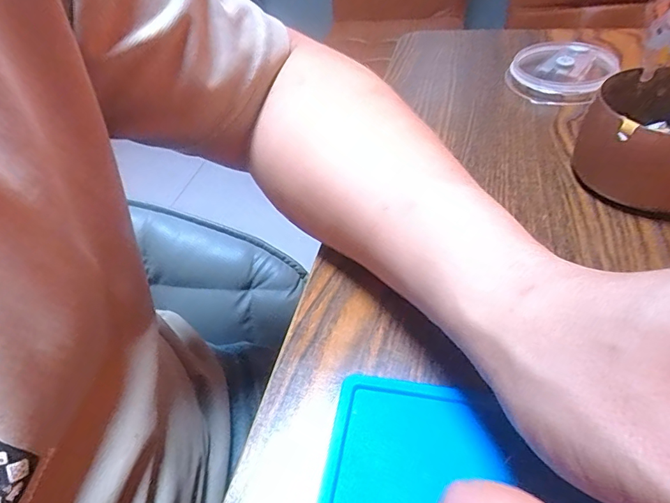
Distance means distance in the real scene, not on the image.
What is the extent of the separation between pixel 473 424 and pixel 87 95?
223 mm

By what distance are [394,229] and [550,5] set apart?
88.4cm

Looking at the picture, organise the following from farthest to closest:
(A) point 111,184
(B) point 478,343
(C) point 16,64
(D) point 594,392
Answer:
(A) point 111,184 → (C) point 16,64 → (B) point 478,343 → (D) point 594,392

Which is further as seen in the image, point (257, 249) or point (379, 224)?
point (257, 249)

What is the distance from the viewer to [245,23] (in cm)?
25.8

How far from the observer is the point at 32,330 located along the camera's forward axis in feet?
0.64

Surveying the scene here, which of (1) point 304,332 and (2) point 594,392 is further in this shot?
(1) point 304,332

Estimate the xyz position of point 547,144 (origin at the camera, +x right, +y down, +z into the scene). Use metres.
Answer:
(0.148, -0.075, 0.314)

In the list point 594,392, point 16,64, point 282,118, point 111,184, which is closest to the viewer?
point 594,392

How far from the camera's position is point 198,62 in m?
0.24

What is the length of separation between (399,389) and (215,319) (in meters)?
0.38

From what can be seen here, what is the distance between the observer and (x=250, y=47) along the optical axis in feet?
0.84

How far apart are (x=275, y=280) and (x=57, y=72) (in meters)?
0.37

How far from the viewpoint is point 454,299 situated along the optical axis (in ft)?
0.52

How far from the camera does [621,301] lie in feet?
0.37

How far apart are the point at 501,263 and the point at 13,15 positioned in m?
0.21

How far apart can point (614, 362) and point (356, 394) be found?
11.0 cm

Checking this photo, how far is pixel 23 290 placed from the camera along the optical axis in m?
0.19

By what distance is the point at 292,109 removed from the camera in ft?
0.86

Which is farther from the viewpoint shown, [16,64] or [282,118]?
[282,118]

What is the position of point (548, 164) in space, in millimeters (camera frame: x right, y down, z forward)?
(142, -58, 299)

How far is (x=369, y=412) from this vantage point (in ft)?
0.62

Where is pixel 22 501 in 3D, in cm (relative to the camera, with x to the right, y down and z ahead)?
(-13.8, 11.0, 19.8)
